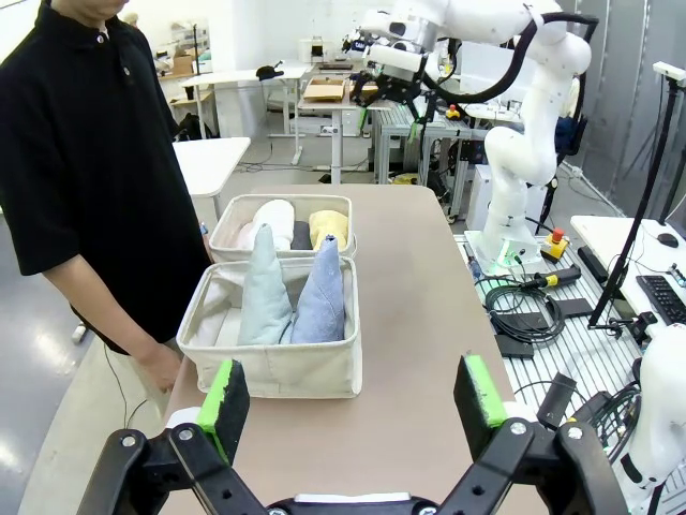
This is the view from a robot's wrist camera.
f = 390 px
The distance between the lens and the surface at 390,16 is 20.7 inches.
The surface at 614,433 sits 24.8 inches from the camera.
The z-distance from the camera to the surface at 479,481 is 3.1 inches.
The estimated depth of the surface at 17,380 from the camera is 58.7 inches.
